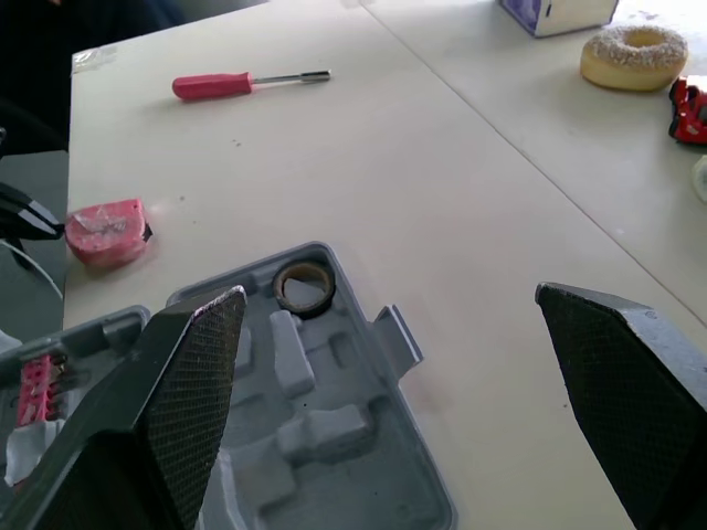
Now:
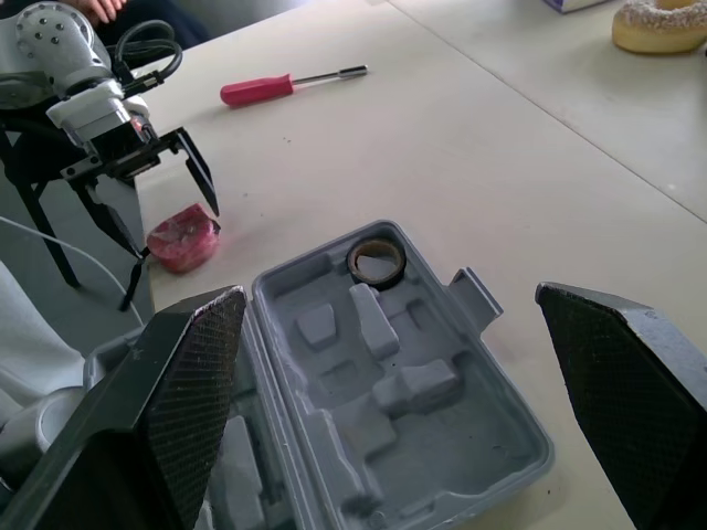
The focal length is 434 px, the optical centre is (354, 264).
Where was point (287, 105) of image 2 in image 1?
[242, 105]
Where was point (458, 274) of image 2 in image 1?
[383, 311]
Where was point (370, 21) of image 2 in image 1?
[342, 25]
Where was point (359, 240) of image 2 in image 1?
[289, 261]
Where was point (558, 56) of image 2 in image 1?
[525, 82]
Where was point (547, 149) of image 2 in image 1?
[501, 179]
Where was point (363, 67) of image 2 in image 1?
[327, 73]
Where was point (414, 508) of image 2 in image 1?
out of view
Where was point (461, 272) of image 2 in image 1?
[386, 309]
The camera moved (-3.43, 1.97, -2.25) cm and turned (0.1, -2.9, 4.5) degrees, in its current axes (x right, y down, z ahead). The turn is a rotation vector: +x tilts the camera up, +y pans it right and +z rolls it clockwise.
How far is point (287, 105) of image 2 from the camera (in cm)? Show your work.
In image 1: (242, 105)
Lens distortion: small
Without the rotation = (242, 105) rotated by (-0.1, 2.9, -4.5) degrees = (253, 116)
Disparity in x = 253 - 287 = -34 px
Pixels from centre = 253 - 354 = -101 px
Depth = (focal length × move right - pixels from centre × move ahead) / disparity = (434 × (-3.43) - (-101) × (-2.25)) / (-34) = (-1488.62 - 227.25) / (-34) = -1715.87 / (-34) = 50.5 cm
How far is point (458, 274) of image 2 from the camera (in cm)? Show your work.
In image 1: (383, 311)
Lens distortion: small
Without the rotation = (383, 311) rotated by (-0.1, 2.9, -4.5) degrees = (409, 309)
Disparity in x = 409 - 458 = -49 px
Pixels from centre = 409 - 354 = 55 px
Depth = (focal length × move right - pixels from centre × move ahead) / disparity = (434 × (-3.43) - 55 × (-2.25)) / (-49) = (-1488.62 - (-123.75)) / (-49) = -1364.87 / (-49) = 27.9 cm
